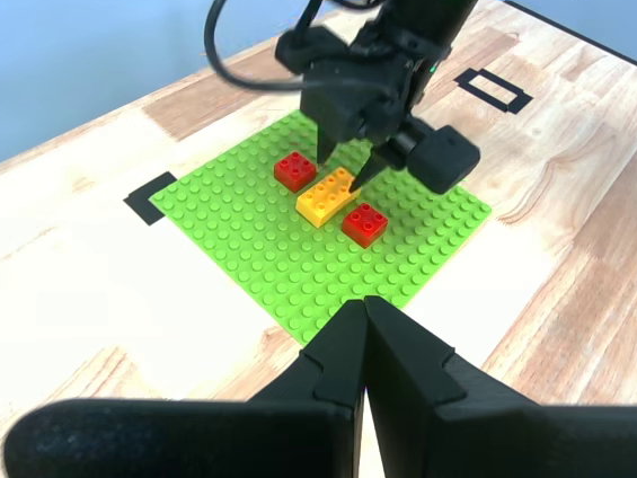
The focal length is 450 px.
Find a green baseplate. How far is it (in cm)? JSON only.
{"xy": [300, 270], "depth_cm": 40.6}
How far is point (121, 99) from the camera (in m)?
1.097
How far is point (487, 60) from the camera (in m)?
0.660
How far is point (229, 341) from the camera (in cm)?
35.9
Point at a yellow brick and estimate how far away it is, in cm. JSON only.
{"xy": [328, 195], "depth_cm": 43.7}
